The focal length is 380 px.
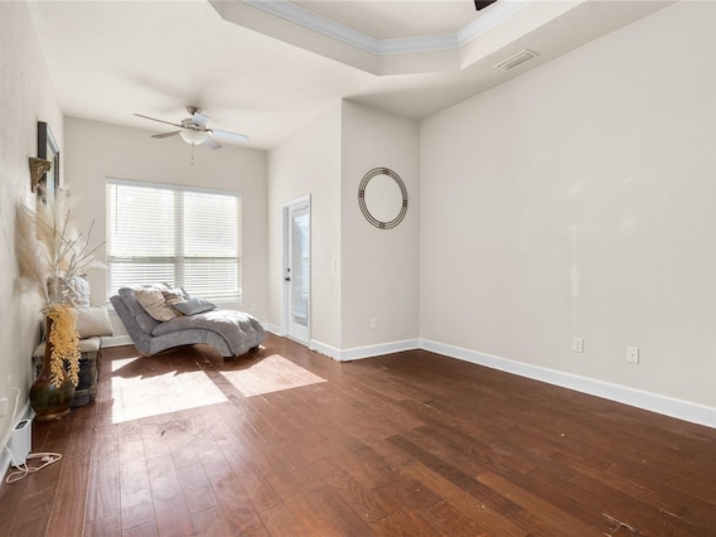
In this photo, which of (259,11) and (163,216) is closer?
(259,11)

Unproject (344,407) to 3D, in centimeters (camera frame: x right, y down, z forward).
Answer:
(-10, 114, 313)

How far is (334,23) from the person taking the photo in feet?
12.0

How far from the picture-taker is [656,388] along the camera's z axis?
2956mm

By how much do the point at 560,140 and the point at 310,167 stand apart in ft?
10.3

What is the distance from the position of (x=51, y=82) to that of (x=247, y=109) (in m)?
2.02

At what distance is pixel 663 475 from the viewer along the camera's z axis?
6.76ft

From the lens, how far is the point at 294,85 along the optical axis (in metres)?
4.27

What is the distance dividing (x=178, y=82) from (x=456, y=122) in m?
3.26

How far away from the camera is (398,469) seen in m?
2.17

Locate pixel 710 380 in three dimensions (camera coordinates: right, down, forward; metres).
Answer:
(2.57, 0.81, 2.69)

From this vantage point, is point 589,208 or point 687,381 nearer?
point 687,381

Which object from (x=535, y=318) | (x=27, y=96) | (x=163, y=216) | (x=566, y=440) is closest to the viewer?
(x=566, y=440)

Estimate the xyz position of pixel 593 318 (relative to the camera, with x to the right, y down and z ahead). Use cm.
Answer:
(212, 45, 335)

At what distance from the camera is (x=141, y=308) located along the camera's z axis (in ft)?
16.0

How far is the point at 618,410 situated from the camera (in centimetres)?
299

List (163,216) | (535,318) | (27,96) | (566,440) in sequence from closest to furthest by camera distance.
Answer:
(566,440)
(27,96)
(535,318)
(163,216)

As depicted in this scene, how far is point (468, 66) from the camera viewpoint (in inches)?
149

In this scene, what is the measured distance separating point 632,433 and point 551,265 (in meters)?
1.61

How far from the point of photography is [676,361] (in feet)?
9.36

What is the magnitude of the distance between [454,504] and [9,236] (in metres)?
3.07

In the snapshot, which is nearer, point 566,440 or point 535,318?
point 566,440

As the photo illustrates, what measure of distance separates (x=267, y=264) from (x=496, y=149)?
4269 mm
